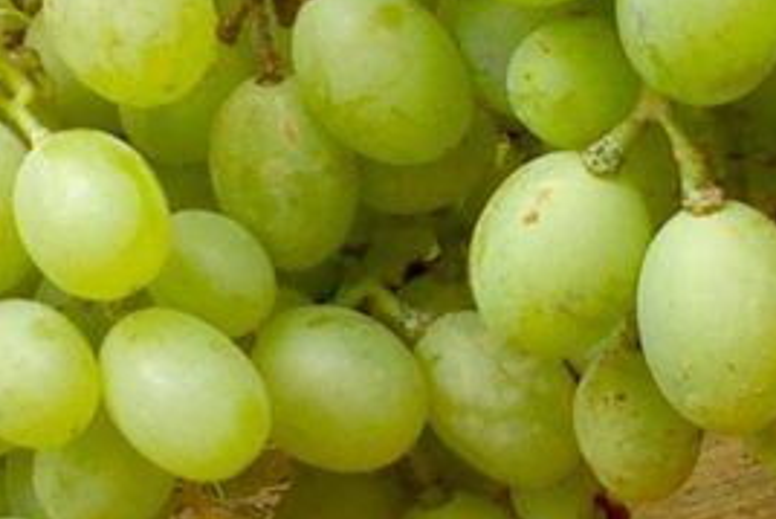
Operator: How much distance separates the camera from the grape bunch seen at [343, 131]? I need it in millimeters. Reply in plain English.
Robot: 352 millimetres from the camera.
